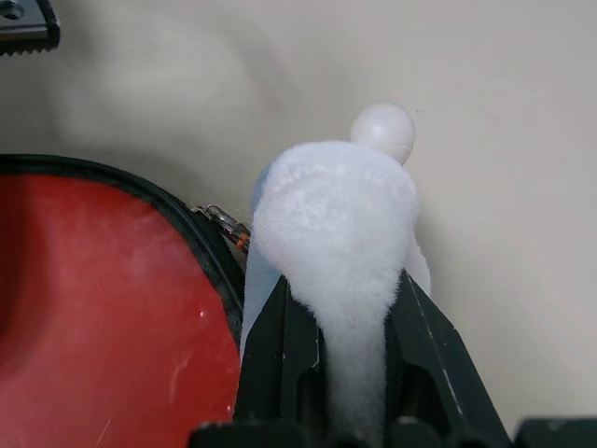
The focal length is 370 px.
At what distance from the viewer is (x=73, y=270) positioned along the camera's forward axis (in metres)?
0.117

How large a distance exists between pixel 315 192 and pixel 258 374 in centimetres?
3.4

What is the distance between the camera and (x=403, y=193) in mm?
79

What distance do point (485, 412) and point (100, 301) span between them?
110 mm

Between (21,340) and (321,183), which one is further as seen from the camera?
(21,340)

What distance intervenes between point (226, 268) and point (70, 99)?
10.2 cm

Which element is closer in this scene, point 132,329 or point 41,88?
point 132,329

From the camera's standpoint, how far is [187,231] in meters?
0.126

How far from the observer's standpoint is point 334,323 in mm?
65

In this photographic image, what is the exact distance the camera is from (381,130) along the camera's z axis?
0.095 metres

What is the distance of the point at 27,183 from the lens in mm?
119

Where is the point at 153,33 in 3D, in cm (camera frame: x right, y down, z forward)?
(-6.8, -9.2, 17.6)

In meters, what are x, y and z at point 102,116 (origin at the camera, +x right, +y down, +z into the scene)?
(-0.080, -0.045, 0.154)

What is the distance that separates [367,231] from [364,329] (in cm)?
1.8

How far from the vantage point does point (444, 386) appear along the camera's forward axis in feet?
0.188

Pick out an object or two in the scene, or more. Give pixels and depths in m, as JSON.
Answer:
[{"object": "pale blue-white fluffy wad", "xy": [338, 243], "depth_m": 0.068}, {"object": "small white ball", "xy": [382, 129], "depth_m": 0.095}]

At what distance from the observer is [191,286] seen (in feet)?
0.404

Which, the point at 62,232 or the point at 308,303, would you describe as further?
the point at 62,232
